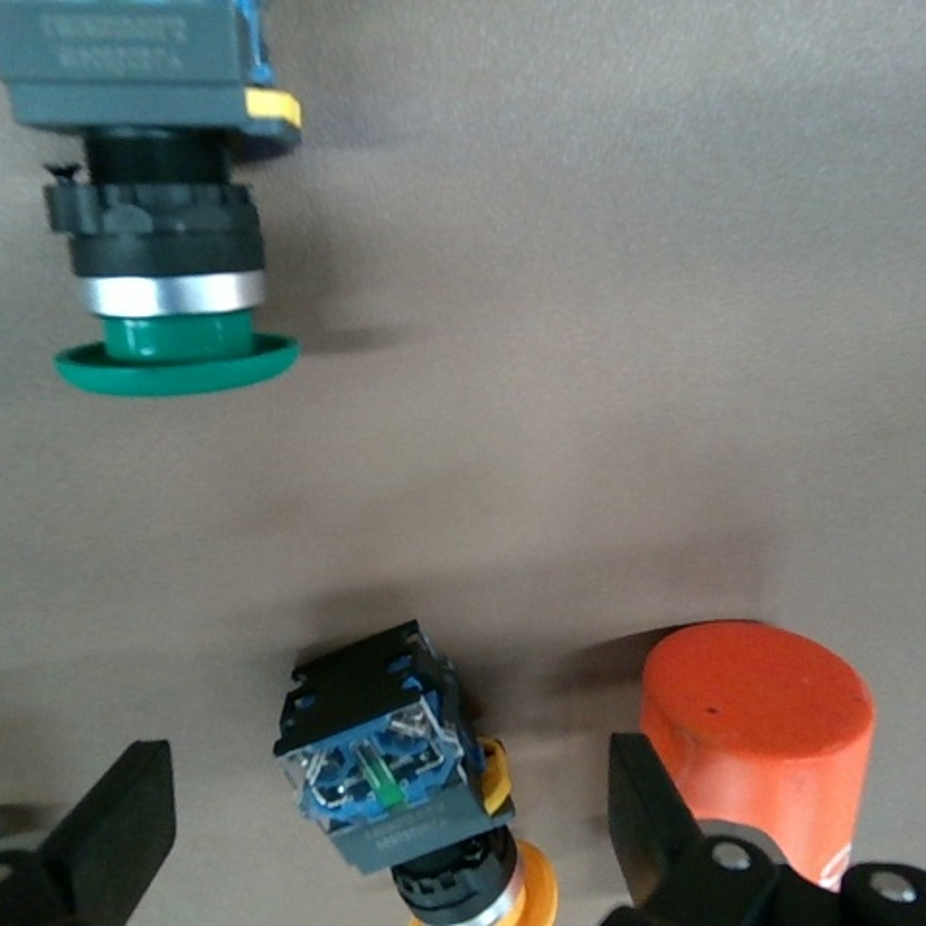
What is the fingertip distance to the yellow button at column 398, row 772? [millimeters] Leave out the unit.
11
